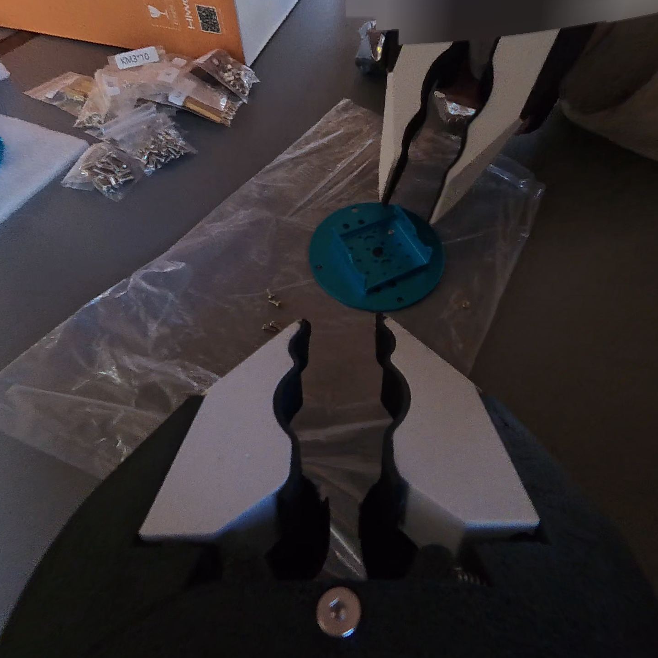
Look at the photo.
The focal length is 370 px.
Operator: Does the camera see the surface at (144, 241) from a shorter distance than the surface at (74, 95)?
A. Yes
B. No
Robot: A.
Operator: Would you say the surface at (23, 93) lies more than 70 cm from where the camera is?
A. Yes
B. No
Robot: B.
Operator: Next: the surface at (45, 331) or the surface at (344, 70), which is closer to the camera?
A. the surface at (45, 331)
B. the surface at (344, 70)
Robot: A.
